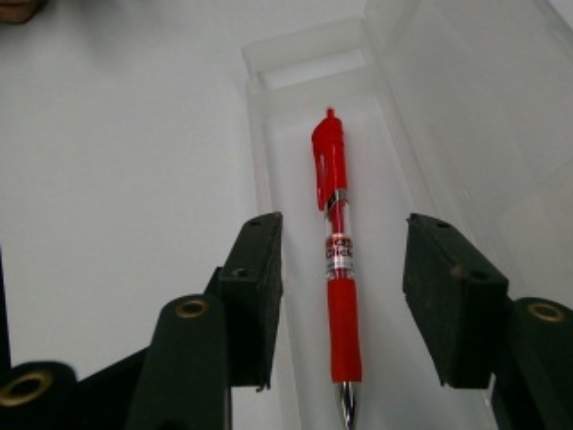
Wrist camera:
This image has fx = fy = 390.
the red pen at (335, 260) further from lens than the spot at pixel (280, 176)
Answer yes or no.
no
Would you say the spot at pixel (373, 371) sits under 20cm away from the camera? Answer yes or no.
yes
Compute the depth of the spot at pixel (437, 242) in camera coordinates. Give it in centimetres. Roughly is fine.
about 8cm
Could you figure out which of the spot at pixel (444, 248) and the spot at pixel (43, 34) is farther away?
the spot at pixel (43, 34)
